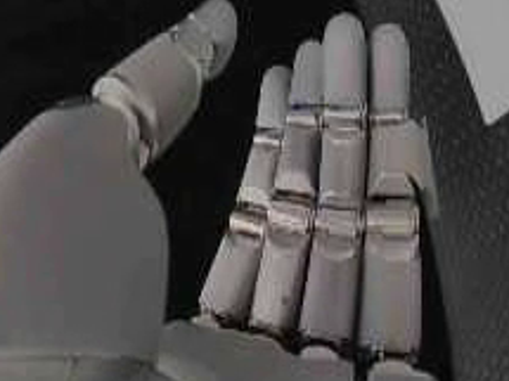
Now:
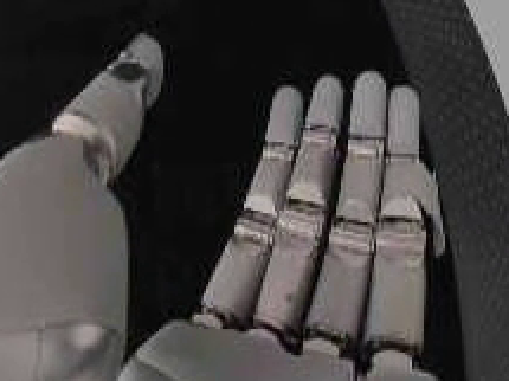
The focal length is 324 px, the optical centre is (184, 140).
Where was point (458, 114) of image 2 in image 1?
[421, 77]
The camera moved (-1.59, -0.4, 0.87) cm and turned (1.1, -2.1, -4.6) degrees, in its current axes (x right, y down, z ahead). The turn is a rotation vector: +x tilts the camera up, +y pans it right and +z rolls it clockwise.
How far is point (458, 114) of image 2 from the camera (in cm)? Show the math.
Match in image 1: (421, 77)
Lens distortion: too large to triangulate
Depth by eye ~ 20.1 cm
